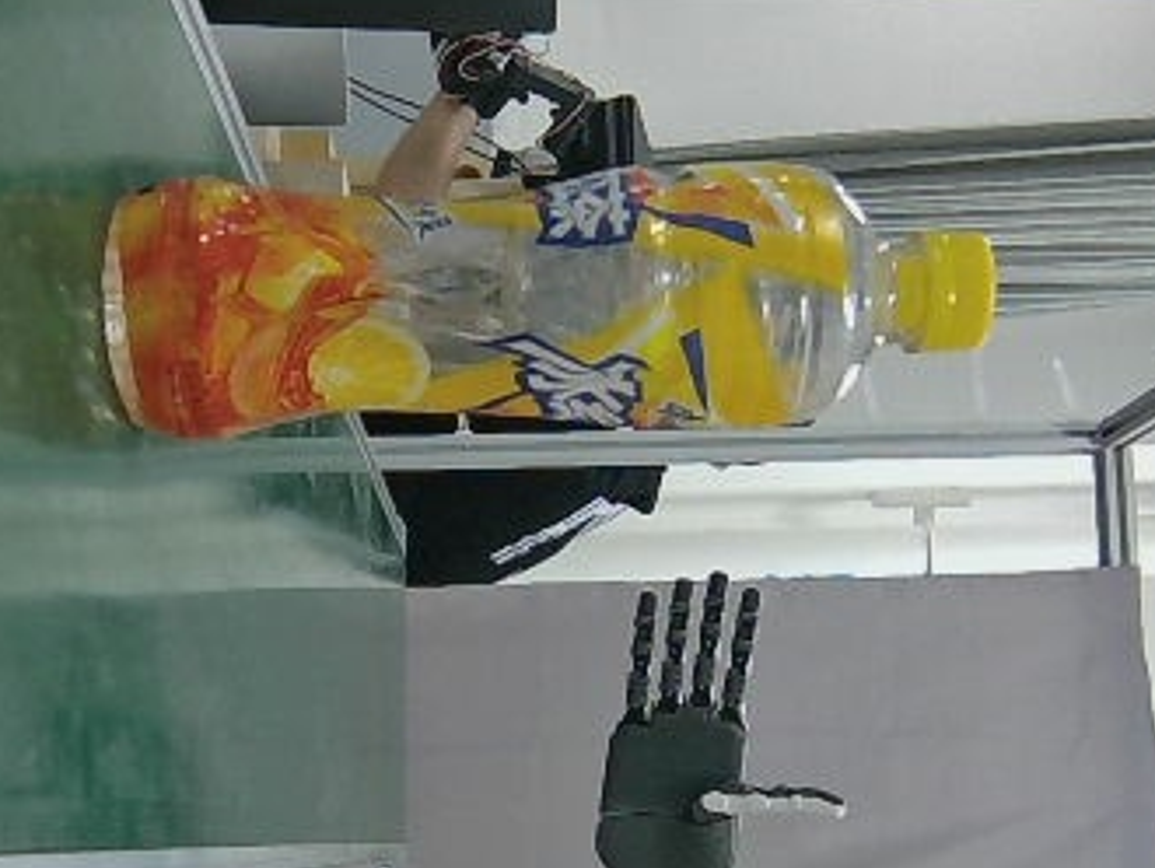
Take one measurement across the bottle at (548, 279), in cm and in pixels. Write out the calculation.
True size ≈ 6.0 cm
Edge pixels: (547, 186), (551, 417)
Apparent size = √((551 - 547)² + (417 - 186)²) = 231 px
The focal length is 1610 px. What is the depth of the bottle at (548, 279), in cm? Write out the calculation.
Distance from the camera = focal length × true size / apparent size = 1610 × 6.0 / 231 = 41.8 cm
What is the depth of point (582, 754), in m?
1.647
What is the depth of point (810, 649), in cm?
166.2
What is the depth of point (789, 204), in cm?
41.1
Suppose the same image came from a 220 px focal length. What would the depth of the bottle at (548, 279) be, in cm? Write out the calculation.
Distance from the camera = focal length × true size / apparent size = 220 × 6.0 / 231 = 5.7 cm
